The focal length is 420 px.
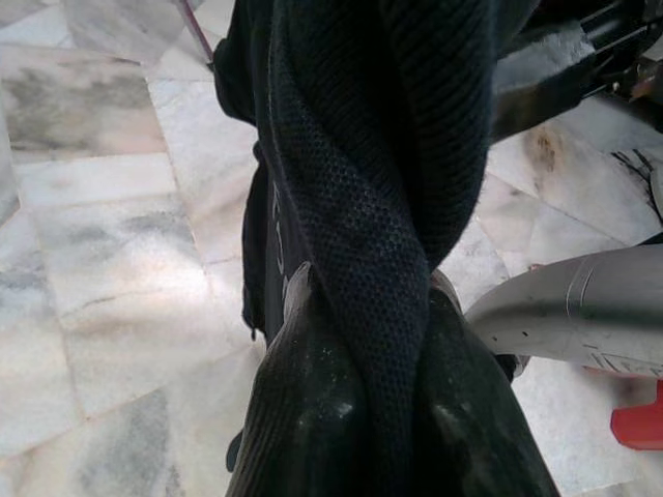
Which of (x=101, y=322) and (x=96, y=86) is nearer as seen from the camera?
(x=101, y=322)

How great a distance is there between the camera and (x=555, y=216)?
3.667 ft

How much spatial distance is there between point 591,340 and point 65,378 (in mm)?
807

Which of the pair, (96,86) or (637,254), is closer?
(637,254)

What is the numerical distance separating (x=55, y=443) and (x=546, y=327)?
774 mm

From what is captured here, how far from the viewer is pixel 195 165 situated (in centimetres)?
95.2

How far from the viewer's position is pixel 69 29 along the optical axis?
1.058 m

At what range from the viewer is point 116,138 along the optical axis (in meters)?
0.948

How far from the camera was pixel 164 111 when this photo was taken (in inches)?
39.30

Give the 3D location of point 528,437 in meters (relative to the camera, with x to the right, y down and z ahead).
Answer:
(0.025, 0.025, 0.054)

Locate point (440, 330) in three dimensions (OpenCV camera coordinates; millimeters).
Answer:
(15, 12, 61)

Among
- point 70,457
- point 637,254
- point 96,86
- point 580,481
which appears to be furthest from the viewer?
point 96,86

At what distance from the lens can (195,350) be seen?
2.580 feet

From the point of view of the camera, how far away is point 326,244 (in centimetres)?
5.9

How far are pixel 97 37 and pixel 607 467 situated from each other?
154.9 centimetres

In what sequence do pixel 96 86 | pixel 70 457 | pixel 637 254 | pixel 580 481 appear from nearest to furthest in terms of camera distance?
pixel 637 254
pixel 70 457
pixel 580 481
pixel 96 86

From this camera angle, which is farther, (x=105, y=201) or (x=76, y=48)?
(x=76, y=48)

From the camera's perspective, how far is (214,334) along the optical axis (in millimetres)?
804

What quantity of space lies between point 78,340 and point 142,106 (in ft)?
1.846

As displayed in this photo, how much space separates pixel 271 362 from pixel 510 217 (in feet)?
3.719

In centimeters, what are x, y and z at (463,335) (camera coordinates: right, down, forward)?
(1.9, 1.3, 6.1)

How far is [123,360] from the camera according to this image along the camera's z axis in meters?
0.757

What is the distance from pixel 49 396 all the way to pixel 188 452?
0.261 metres
